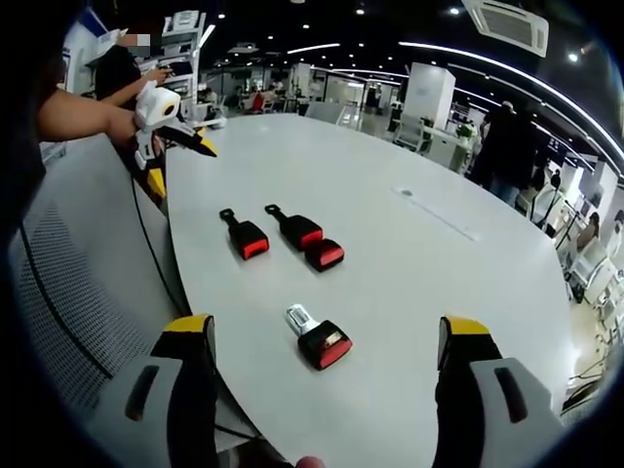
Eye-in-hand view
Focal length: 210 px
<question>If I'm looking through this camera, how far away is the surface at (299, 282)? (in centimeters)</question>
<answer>30.9</answer>
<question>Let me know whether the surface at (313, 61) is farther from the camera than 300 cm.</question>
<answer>yes</answer>
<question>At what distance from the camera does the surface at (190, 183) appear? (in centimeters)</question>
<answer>51.7</answer>
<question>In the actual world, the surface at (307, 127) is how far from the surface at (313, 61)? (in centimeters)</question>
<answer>628.0</answer>
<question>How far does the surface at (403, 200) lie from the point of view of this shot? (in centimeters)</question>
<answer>59.4</answer>
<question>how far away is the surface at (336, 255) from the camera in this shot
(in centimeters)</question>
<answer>33.1</answer>
